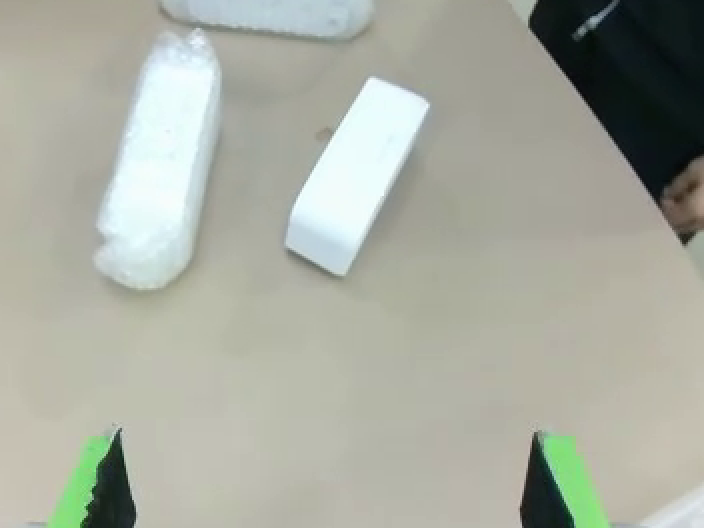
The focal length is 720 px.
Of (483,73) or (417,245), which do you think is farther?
(483,73)

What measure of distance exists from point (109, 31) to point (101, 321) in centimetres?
26.3

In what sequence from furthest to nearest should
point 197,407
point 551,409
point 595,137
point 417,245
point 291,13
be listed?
point 595,137, point 291,13, point 417,245, point 551,409, point 197,407

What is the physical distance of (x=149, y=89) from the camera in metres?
0.465

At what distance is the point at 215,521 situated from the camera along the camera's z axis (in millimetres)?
432

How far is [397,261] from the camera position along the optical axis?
0.528 metres

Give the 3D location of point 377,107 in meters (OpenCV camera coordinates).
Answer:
(0.018, -0.108, 0.496)

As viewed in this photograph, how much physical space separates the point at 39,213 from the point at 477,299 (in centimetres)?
32.6

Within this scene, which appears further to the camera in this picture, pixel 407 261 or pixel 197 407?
pixel 407 261

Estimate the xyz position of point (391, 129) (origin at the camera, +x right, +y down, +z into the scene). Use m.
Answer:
(0.027, -0.092, 0.489)

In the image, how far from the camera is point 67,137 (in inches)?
20.72

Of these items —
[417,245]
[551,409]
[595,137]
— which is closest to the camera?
[551,409]

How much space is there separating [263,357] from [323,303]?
58mm

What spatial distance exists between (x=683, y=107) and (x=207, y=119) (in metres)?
0.475

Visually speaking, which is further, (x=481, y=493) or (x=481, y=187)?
(x=481, y=187)

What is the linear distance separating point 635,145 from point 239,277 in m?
0.486

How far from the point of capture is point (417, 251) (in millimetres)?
535

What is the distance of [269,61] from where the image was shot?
1.924ft

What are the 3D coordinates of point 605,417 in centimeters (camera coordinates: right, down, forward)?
(18.6, 11.2, 50.4)

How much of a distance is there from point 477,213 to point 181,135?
0.770ft

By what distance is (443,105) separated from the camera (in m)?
0.596

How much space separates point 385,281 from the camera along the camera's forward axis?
0.520 metres

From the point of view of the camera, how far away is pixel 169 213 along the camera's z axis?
42.9 cm
